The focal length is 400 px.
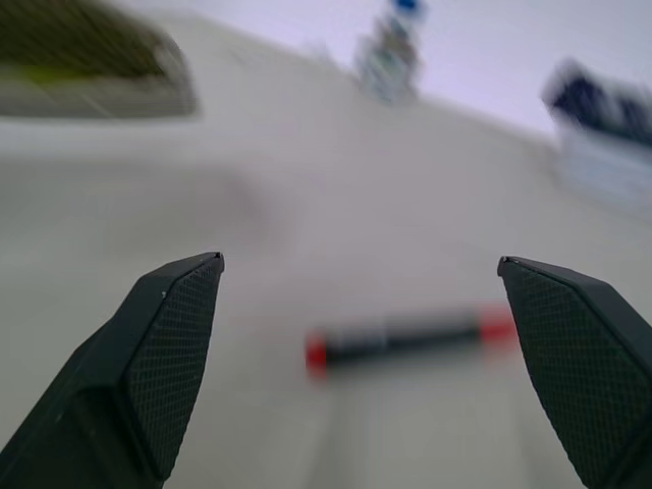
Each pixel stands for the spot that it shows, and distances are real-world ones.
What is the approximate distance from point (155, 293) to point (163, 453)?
1.05 inches

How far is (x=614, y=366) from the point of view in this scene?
0.06 m

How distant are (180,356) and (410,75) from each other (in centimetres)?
58.6

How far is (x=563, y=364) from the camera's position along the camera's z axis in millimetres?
74

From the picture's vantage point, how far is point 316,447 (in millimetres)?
137

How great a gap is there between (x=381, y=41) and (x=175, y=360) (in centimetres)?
57.1

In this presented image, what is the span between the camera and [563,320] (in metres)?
0.07

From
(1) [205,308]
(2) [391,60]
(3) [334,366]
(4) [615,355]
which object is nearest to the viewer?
(4) [615,355]

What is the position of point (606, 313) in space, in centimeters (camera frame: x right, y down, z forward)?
(4.8, 1.2, 6.7)

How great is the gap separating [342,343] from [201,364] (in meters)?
0.10

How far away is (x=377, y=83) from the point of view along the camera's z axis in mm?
566

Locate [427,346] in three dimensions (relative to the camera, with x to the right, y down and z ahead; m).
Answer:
(0.050, 0.048, 0.189)

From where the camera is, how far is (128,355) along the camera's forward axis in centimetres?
5.8

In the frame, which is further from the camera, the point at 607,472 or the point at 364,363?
the point at 364,363

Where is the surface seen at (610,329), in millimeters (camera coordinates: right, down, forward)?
(46, 14, 63)

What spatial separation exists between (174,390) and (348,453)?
9.1 centimetres

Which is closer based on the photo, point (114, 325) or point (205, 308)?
point (114, 325)

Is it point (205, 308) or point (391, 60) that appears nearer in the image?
point (205, 308)

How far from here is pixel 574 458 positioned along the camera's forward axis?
2.77 inches

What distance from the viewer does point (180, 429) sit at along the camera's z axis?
73 mm

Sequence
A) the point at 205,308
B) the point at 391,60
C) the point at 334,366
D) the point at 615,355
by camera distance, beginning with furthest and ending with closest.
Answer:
the point at 391,60
the point at 334,366
the point at 205,308
the point at 615,355

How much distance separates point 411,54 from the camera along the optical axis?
0.56m
